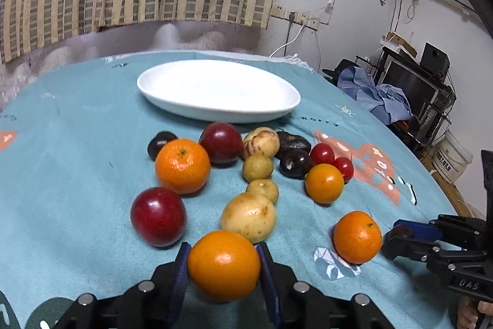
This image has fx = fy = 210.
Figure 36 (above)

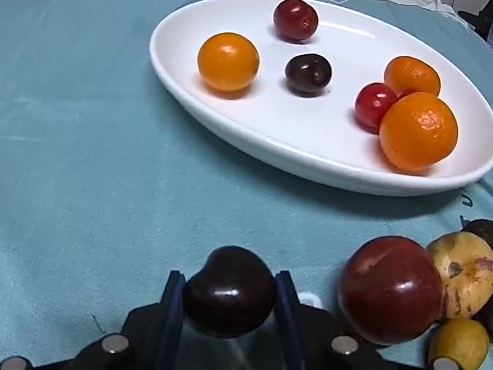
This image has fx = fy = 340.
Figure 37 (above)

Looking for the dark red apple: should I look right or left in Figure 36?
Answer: left
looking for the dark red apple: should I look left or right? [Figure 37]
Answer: right
